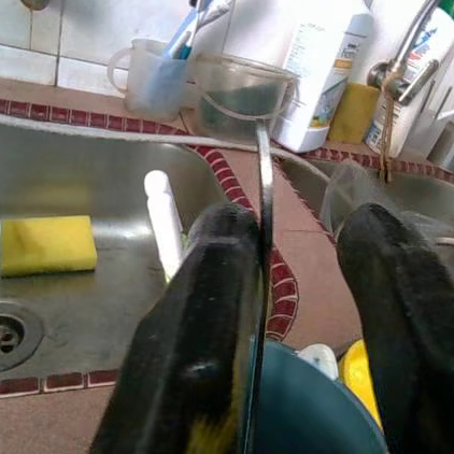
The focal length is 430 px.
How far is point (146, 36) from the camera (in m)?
0.523
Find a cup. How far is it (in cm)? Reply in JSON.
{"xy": [156, 77], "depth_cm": 49.1}
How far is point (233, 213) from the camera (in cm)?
9.8
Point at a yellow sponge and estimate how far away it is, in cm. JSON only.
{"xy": [42, 244], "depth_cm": 46.7}
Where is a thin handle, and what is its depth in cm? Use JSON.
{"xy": [121, 53], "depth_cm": 51.2}
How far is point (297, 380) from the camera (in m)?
0.147
